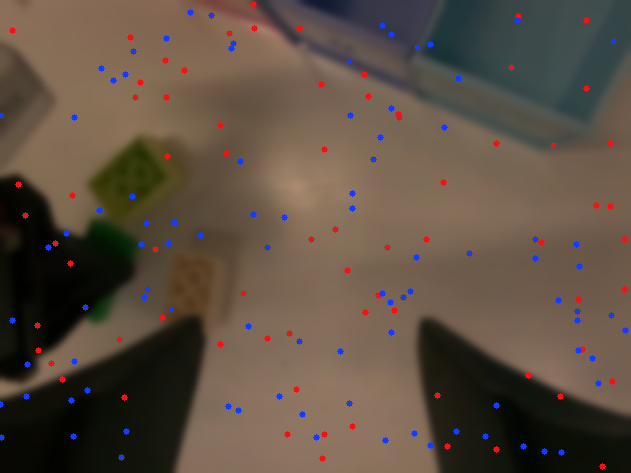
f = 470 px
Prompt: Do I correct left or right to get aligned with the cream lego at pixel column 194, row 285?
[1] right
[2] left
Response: [2]

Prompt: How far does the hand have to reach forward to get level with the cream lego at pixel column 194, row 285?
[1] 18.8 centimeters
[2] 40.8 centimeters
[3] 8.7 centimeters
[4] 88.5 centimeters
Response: [3]

